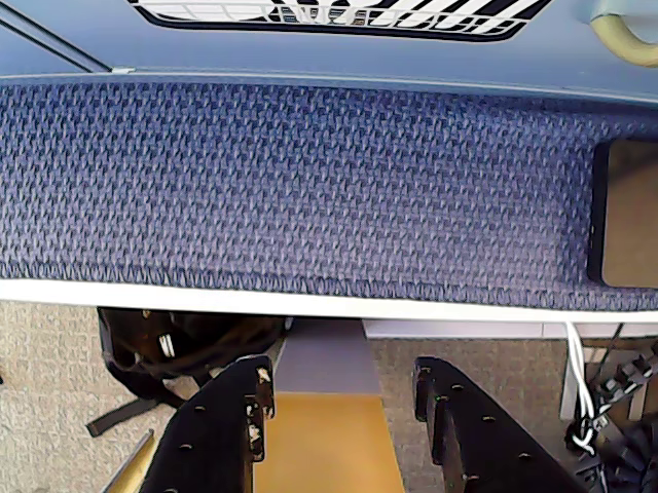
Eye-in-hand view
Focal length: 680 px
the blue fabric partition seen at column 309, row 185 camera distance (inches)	12.6
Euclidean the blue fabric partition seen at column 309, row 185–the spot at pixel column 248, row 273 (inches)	2.1
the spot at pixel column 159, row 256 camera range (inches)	12.8
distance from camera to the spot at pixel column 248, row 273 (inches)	13.0
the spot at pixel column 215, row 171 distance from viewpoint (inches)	12.6
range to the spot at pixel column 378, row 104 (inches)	12.5
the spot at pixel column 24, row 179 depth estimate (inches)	12.6
